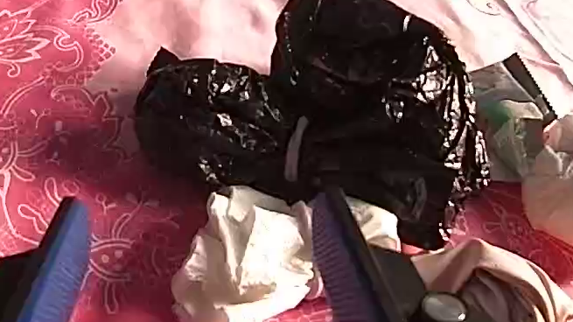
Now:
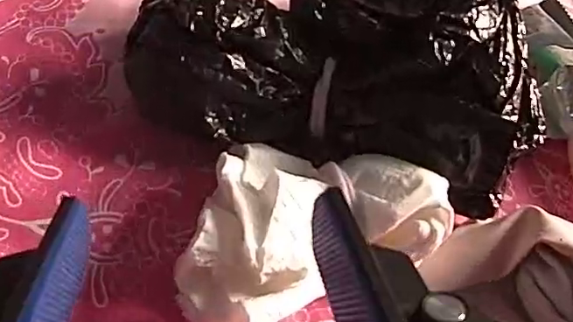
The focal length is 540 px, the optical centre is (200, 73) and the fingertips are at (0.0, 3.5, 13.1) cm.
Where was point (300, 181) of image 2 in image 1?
[273, 215]
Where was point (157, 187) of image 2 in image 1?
[160, 220]
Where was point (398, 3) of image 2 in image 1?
[360, 71]
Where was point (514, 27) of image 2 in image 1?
[461, 88]
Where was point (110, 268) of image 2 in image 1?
[120, 283]
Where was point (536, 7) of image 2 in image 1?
[499, 65]
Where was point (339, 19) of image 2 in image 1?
[311, 85]
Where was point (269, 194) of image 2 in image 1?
[247, 225]
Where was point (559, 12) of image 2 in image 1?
[519, 69]
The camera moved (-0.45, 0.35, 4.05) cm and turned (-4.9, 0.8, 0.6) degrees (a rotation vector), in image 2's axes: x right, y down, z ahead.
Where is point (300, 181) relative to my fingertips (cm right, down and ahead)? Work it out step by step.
In image 1: (273, 215)
Lens distortion: small
With the camera's turn undone = (273, 215) rotated by (4.9, -0.8, -0.6) degrees = (265, 166)
Parallax in x = 265 − 300 = -35 px
Pixels from centre = 265 − 200 = 65 px
Depth = (focal length × move right − pixels from centre × move ahead) ÷ parallax = (540 × (-0.45) − 65 × 4.05) ÷ (-35) = (-243 − 263.25) ÷ (-35) = -506.25 ÷ (-35) = 14.5 cm
Right of the camera = (x − centre x) × depth ÷ focal length = (300 − 200) × 14.5 ÷ 540 = 2.7 cm
Down from the camera = (y − centre y) × depth ÷ focal length = (181 − 73) × 14.5 ÷ 540 = 2.9 cm
Offset = (right, down, depth) − fingertips = (2.7, 2.9, 14.5) − (0.0, 3.5, 13.1) = (2.7, -0.6, 1.4) cm
Between the fingers? maybe
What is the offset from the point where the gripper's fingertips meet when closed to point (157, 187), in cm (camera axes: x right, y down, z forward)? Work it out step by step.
In image 1: (160, 220)
Lens distortion: too large to triangulate
Depth by eye ≈ 17.0 cm
Right of the camera = (x − centre x) × depth ÷ focal length = (157 − 200) × 17.0 ÷ 540 = -1.4 cm
Down from the camera = (y − centre y) × depth ÷ focal length = (187 − 73) × 17.0 ÷ 540 = 3.6 cm
Offset = (right, down, depth) − fingertips = (-1.4, 3.6, 17.0) − (0.0, 3.5, 13.1) = (-1.4, 0.1, 3.9) cm
Between the fingers? no
